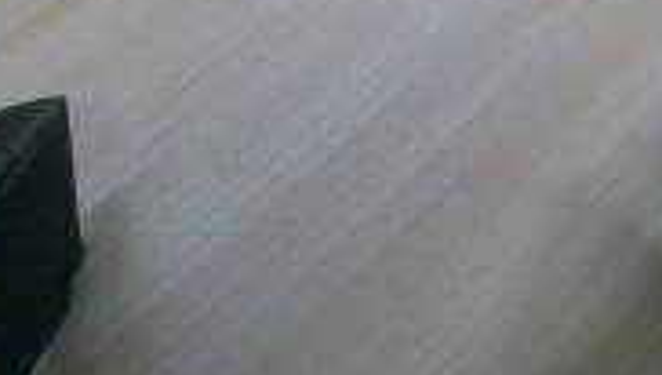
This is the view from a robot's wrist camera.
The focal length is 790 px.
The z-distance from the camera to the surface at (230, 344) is 10.6 cm.
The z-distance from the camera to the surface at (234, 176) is 11.4 cm.
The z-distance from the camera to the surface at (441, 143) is 11.7 cm.
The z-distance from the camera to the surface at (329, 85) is 12.0 cm.
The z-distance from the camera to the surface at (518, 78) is 12.1 cm.
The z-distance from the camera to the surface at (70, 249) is 10.5 cm.
